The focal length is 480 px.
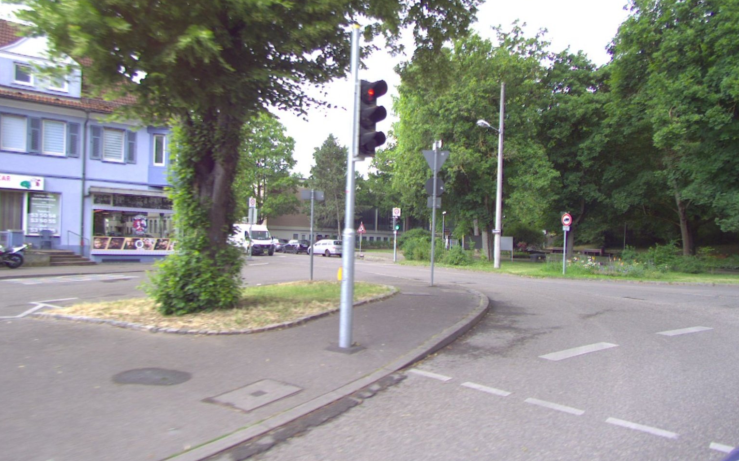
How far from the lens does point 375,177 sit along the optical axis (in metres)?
73.9

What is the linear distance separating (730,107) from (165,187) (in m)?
26.4

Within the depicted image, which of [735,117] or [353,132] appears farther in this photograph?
[735,117]

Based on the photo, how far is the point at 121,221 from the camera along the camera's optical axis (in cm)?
3113

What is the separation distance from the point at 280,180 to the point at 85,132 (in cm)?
3847

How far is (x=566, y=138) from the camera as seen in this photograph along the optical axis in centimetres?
3895

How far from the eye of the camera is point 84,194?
2250 cm

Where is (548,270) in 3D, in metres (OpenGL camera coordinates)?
(9.28, -2.02, -25.83)

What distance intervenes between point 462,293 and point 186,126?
7376 millimetres

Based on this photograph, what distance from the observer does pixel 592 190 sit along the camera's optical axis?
111 feet

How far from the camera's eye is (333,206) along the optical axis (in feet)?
176

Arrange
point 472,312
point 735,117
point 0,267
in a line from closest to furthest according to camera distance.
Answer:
point 472,312
point 0,267
point 735,117

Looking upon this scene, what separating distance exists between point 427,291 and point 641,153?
98.5 ft

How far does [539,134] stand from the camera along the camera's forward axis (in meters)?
34.0

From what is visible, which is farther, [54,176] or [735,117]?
[735,117]

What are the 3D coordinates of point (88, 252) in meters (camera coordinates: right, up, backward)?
(-13.75, -1.01, -22.51)

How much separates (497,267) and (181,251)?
22570 mm

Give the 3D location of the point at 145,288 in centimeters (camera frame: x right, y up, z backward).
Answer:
(-381, -95, -788)

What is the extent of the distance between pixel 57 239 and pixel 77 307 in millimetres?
16042

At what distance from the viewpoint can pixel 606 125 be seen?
102 ft

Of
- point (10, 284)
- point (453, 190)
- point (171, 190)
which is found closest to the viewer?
point (171, 190)

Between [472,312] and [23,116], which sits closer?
[472,312]

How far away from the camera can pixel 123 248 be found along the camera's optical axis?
23474 millimetres
